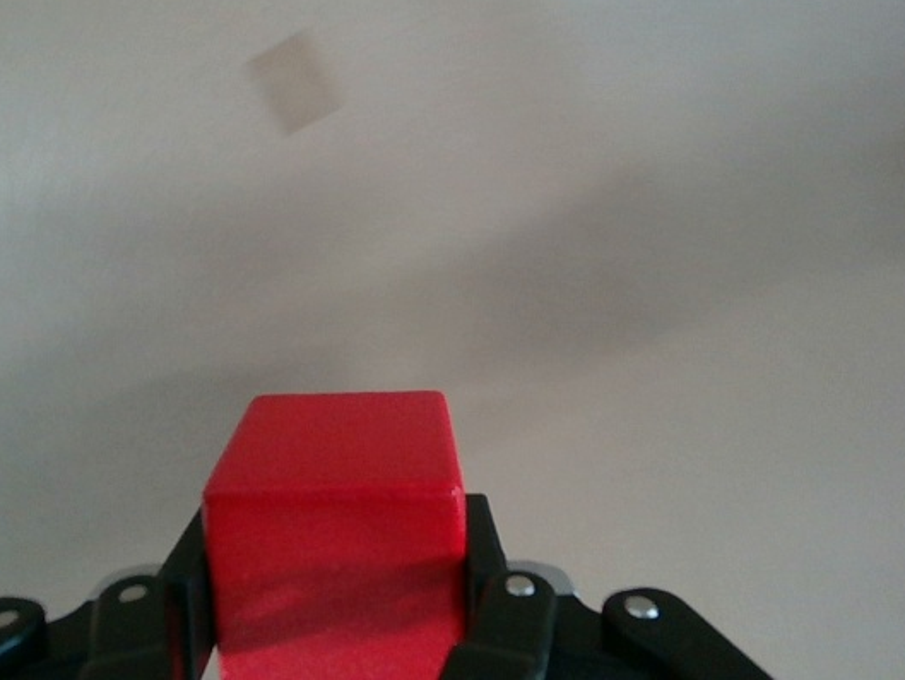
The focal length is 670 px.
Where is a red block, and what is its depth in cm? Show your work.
Location: (336, 509)
Edges: (207, 536), (464, 536)
Apparent size = 464 - 207 = 257 px
Physical size ~ 5.0 cm
Distance = focal length * physical size / apparent size = 670 * 5.0 / 257 = 13.0 cm
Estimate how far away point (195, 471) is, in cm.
27.5
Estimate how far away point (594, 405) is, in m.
0.28
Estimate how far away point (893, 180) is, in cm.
26.1
